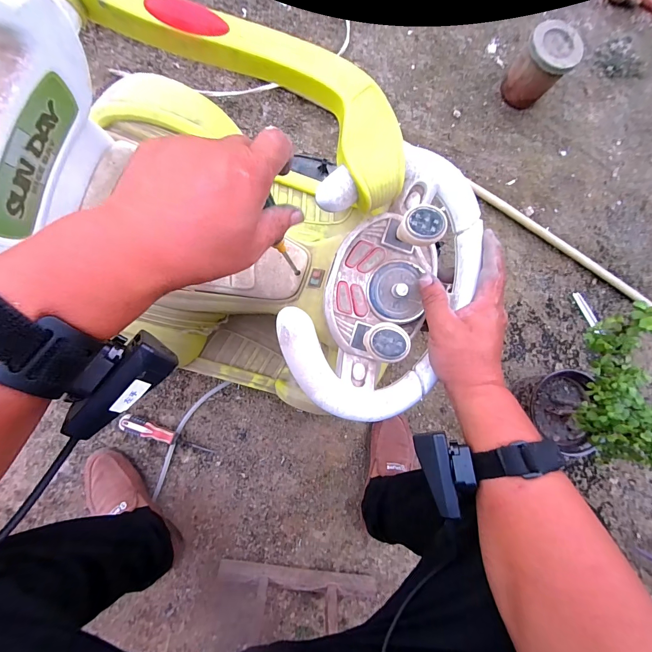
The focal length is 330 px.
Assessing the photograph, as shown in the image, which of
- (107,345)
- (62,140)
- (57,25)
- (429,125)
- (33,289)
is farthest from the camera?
(429,125)

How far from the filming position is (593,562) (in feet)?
0.71

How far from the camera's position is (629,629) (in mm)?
192

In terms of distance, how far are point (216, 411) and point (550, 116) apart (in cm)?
111.1

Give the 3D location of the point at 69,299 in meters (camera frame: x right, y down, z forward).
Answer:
(-0.124, -0.013, 0.159)

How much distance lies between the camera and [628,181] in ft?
2.87

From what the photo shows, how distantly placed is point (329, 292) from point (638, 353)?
92.1 centimetres

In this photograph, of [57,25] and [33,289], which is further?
[57,25]

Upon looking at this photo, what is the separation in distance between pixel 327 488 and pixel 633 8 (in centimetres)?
151.4

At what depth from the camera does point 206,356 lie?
0.65 metres

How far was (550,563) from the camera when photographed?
0.725 feet

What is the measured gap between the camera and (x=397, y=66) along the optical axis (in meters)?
0.81

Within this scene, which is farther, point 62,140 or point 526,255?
point 526,255

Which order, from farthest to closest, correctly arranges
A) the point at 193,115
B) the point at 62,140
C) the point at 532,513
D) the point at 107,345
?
the point at 193,115, the point at 62,140, the point at 532,513, the point at 107,345

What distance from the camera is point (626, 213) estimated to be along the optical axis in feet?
2.83

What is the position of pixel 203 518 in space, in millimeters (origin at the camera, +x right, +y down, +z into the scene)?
(-253, 398, 675)

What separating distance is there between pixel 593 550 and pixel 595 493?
751mm

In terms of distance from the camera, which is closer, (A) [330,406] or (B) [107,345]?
(B) [107,345]

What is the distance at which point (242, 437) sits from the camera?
0.70m

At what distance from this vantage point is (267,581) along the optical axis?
63.5cm

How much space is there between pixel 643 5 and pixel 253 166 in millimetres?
1404

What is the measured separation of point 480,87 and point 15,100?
962 millimetres

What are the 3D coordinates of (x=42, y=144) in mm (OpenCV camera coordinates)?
(-292, -187, 337)
